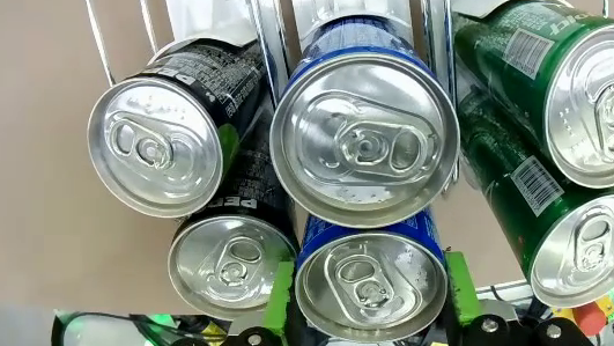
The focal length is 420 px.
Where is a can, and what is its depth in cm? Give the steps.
Location: (364, 148)
Edge pixels: (285, 186), (430, 71)
Span in the image = sqrt((430 - 285)^2 + (186 - 71)^2) = 185 px
True span ≈ 5.0 cm
Distance from the camera = focal length * true span / span in the image = 420 * 5.0 / 185 = 11.4 cm
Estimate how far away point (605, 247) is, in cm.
12.6
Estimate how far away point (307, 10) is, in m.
0.222
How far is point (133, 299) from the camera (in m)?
0.340
